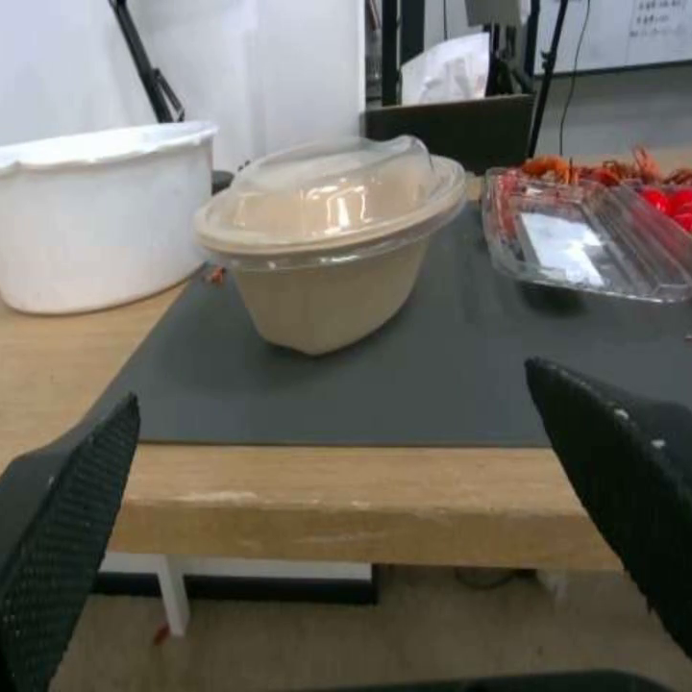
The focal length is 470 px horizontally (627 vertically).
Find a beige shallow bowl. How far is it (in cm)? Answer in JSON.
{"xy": [321, 229], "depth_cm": 23.0}
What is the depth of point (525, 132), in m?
0.641
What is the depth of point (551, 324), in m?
0.277
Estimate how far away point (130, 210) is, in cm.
34.9
